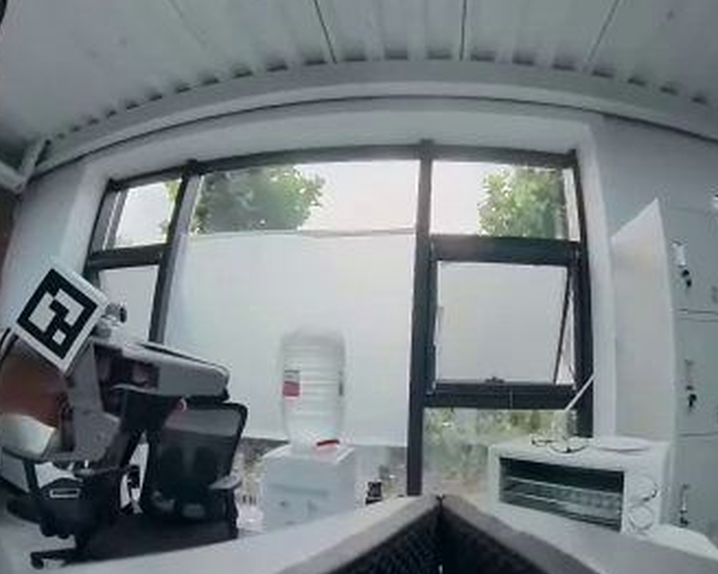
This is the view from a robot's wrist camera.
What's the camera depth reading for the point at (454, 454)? 1.60 meters
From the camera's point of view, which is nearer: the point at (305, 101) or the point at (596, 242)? the point at (596, 242)
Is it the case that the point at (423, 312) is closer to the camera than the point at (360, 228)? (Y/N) Y
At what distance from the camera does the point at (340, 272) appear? 1.92 meters
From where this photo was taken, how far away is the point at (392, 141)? 2.04 meters
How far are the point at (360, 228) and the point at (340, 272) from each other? 0.29 meters
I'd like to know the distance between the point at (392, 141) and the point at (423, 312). 1.11 meters
